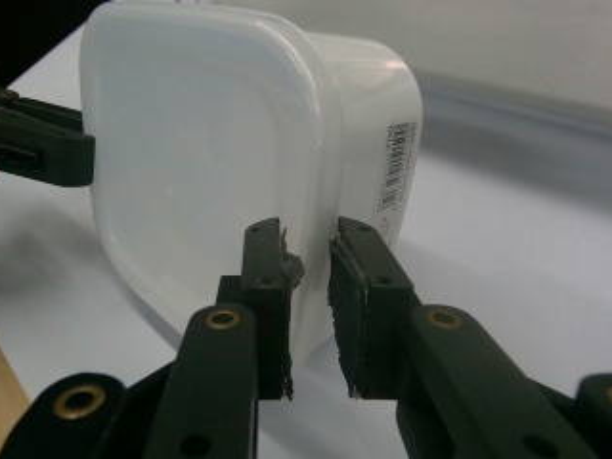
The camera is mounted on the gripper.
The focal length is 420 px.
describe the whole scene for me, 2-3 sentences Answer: A white, rounded plastic tub stands on its side on a pale surface, with a barcode label visible on one side. Dark jaws with brass-coloured pivots come up from the bottom of the frame to the tub's edge, and another dark gripper-like part touches it from the left. There's a bit of a tan, wood-like edge in the bottom left corner and a dark area in the top left.
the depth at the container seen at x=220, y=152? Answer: 0.128 m from the camera.
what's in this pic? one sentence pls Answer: A wrist camera view of dark gripper jaws in front of a white plastic container with a barcode label, on a pale surface.
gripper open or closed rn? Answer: Partly open
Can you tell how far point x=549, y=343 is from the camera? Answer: Looks like 0.158 m.
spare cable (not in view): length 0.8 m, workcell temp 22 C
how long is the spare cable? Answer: 0.8 m
